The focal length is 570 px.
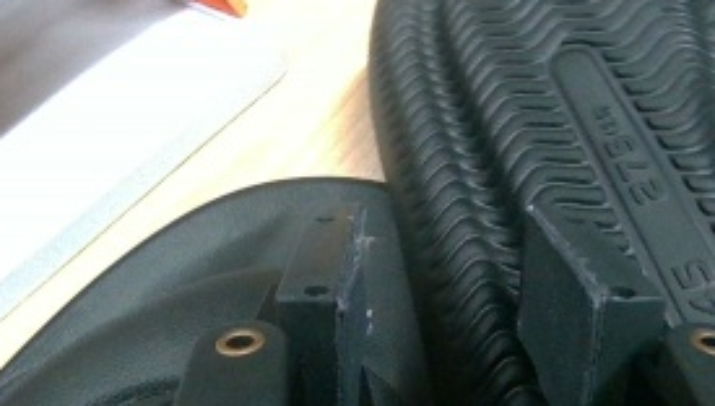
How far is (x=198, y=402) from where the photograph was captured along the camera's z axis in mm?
60

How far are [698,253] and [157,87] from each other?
20.5cm

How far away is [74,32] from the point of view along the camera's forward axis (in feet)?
0.88

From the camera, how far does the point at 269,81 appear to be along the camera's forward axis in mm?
236

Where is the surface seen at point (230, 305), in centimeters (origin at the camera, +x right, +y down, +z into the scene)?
(-2.0, 1.7, 9.1)

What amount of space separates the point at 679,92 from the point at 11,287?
7.74 inches

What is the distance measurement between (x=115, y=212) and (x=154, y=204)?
0.52 inches

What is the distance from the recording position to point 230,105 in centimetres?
22.6

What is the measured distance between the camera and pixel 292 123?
22.3cm

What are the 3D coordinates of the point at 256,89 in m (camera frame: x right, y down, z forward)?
(-0.040, -0.045, 0.232)

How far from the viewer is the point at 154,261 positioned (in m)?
0.17

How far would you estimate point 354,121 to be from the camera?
0.22 metres

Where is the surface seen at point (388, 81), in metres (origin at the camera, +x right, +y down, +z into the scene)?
(0.008, -0.031, 0.149)

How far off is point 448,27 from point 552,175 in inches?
2.46

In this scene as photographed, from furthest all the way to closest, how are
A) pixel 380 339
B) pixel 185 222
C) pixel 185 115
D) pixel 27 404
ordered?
pixel 185 115
pixel 185 222
pixel 380 339
pixel 27 404

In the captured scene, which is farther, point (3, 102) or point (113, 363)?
point (3, 102)

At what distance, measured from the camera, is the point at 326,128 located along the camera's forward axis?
218mm

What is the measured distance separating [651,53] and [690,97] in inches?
0.65

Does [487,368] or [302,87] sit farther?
[302,87]

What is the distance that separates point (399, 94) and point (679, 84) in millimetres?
62

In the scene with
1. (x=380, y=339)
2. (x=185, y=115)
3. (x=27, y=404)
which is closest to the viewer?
(x=27, y=404)

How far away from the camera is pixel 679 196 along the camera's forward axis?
95 mm

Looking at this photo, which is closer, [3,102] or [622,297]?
[622,297]
